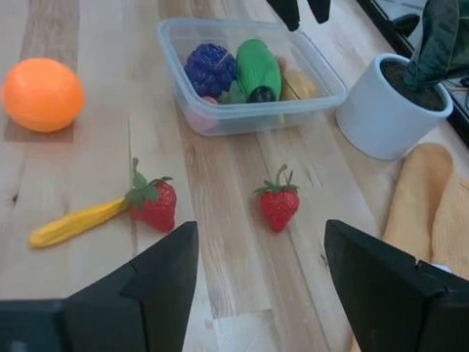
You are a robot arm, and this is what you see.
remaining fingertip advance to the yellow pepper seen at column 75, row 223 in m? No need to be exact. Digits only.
0.09
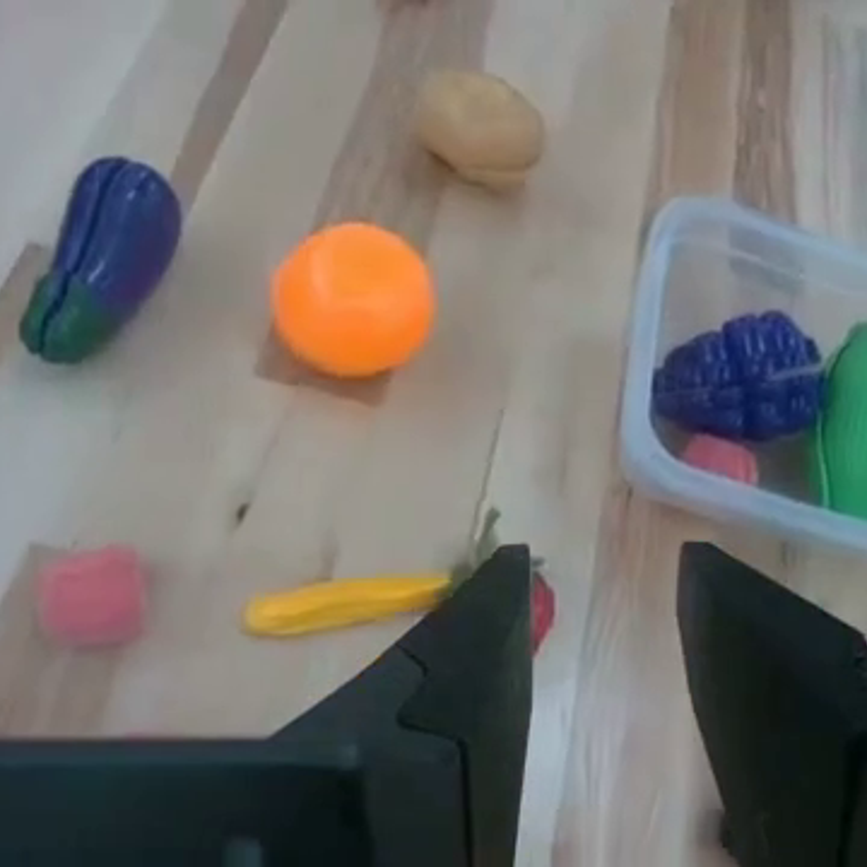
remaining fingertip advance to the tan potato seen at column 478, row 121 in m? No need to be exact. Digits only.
0.24
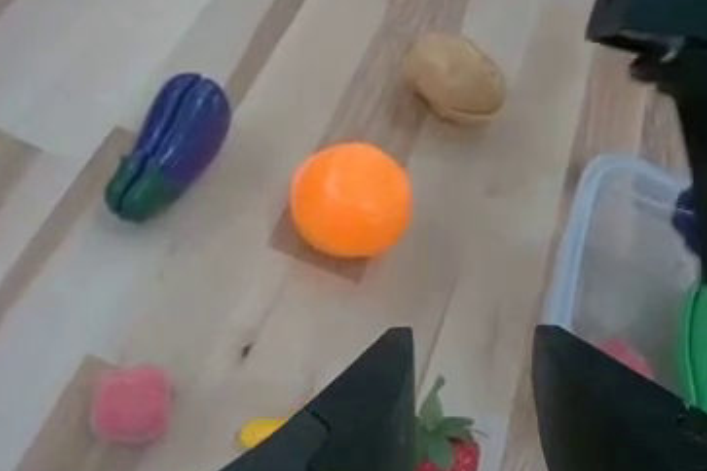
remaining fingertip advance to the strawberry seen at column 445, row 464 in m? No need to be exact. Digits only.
0.10
